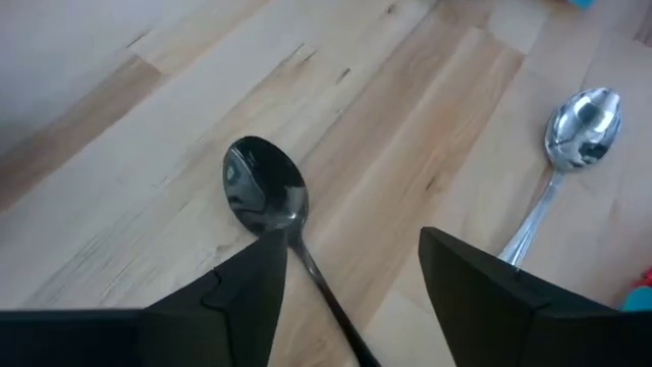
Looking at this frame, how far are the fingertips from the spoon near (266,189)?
0.068 m
